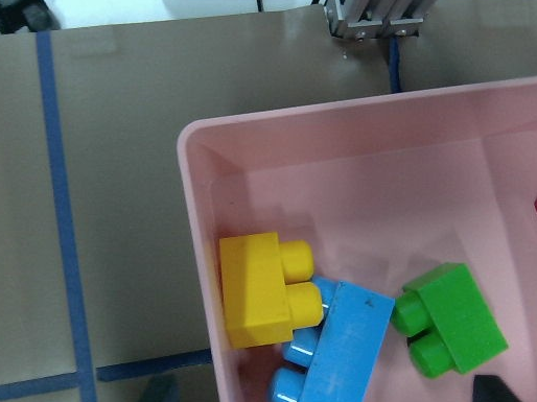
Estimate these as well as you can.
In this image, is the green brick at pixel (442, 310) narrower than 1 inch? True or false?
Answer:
false
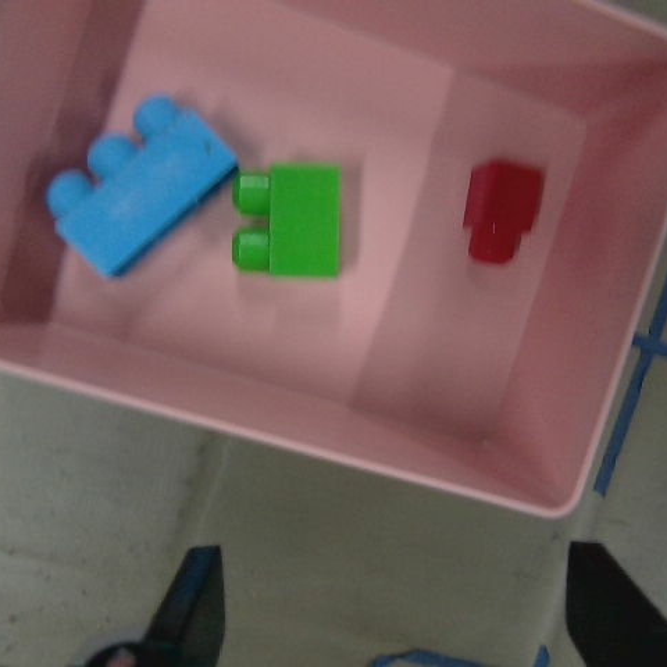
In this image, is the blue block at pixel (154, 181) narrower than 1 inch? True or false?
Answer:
false
